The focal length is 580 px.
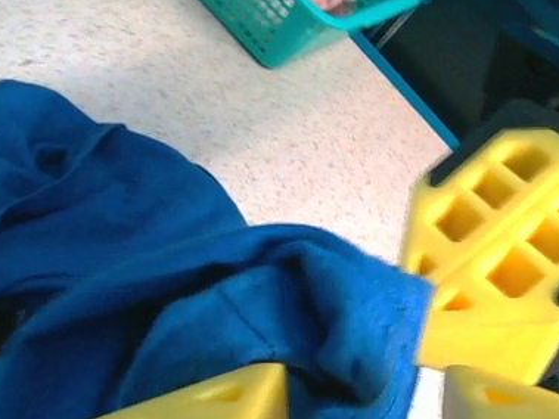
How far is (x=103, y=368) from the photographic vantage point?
0.116 m

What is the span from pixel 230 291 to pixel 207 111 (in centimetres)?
42.0

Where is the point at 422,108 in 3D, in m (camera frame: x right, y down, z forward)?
(0.186, -0.131, 0.725)

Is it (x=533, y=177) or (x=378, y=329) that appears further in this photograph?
(x=533, y=177)

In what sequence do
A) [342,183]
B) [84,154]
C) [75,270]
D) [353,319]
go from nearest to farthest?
[353,319]
[75,270]
[84,154]
[342,183]

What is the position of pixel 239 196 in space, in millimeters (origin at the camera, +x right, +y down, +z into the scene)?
(-31, -11, 475)

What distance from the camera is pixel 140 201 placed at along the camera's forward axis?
0.364 metres

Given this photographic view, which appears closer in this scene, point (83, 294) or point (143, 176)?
point (83, 294)

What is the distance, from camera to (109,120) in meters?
0.450

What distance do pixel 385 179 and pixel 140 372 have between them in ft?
1.669

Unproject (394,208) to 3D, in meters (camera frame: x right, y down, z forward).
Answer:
(0.116, -0.001, 0.570)

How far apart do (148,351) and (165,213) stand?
0.273 m

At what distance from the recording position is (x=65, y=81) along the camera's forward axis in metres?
0.448

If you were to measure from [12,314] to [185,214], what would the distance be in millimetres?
124

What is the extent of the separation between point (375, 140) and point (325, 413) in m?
0.539

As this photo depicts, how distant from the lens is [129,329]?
0.115m

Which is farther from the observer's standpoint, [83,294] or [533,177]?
[533,177]

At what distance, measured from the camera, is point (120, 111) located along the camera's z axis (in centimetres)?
46.0

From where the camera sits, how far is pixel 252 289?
0.350ft

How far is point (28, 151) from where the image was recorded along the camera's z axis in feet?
1.136

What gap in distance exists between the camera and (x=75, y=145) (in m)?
0.384

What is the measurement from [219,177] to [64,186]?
6.33 inches

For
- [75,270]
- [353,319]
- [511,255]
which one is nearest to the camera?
[353,319]
